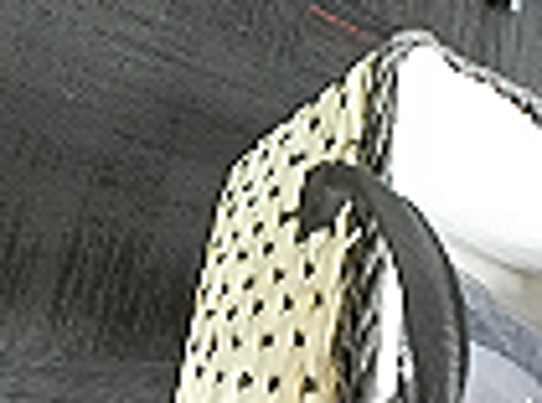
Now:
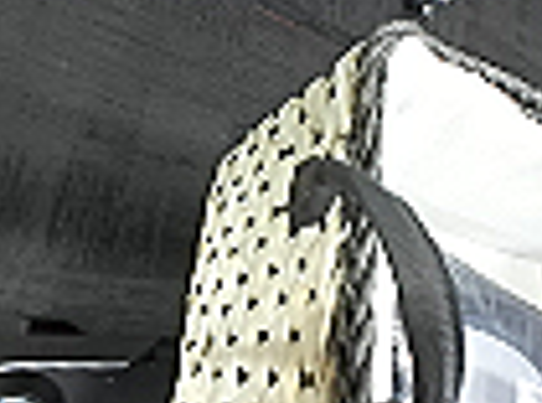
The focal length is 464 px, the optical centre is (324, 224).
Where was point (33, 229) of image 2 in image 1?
[32, 309]
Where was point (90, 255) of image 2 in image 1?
[105, 336]
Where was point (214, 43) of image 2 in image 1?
[260, 57]
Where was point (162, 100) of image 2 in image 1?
[196, 133]
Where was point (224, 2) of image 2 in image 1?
[274, 4]
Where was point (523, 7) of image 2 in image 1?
out of view
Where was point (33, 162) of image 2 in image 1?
[32, 223]
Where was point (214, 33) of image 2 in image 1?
[261, 44]
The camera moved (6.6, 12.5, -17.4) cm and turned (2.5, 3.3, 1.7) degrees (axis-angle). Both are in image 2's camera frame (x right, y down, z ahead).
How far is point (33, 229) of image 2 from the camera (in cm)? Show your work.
Match in image 1: (32, 309)
Lens distortion: small
With the camera's turn undone = (32, 309) rotated by (-2.5, -3.3, -1.7) degrees = (-7, 343)
Parallax in y = 343 − 229 = 114 px
Pixels from centre = 343 − 224 = 119 px
Depth = (focal length × move down − pixels from centre × move ahead) / parallax = (464 × 12.5 − 119 × (-17.4)) / 114 = (5800 − (-2070.6)) / 114 = 7870.6 / 114 = 69.0 cm
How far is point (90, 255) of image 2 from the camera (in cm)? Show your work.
Match in image 1: (105, 336)
Lens distortion: small
With the camera's turn undone = (105, 336) rotated by (-2.5, -3.3, -1.7) degrees = (72, 369)
Parallax in y = 369 − 255 = 114 px
Pixels from centre = 369 − 224 = 145 px
Depth = (focal length × move down − pixels from centre × move ahead) / parallax = (464 × 12.5 − 145 × (-17.4)) / 114 = (5800 − (-2523)) / 114 = 8323 / 114 = 73.0 cm
